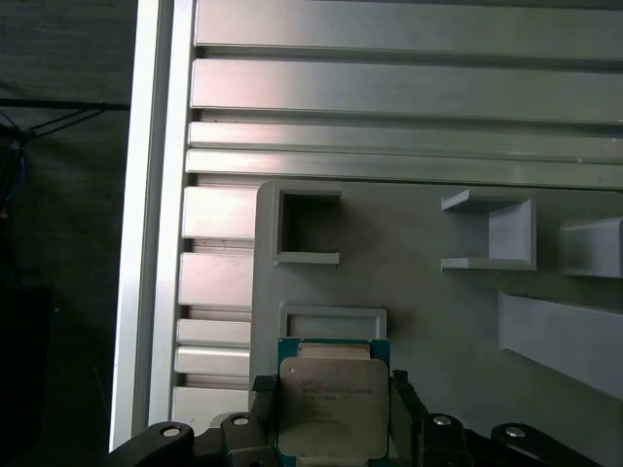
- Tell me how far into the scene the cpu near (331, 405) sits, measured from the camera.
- ~14.8cm
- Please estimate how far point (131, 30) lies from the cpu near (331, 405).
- ~132.4cm
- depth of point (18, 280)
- ~108.9cm
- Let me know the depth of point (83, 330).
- ~108.6cm
